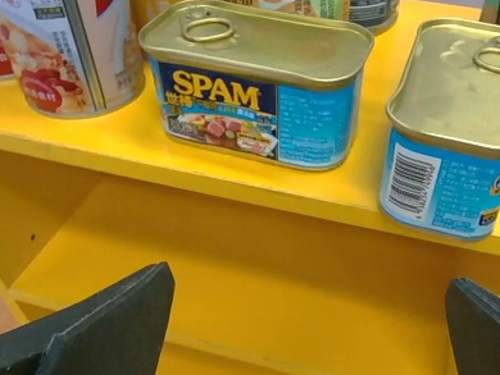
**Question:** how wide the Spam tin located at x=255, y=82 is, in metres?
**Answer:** I'd say 0.091 m.

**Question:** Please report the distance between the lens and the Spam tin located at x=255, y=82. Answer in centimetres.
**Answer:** The depth is 20.7 cm.

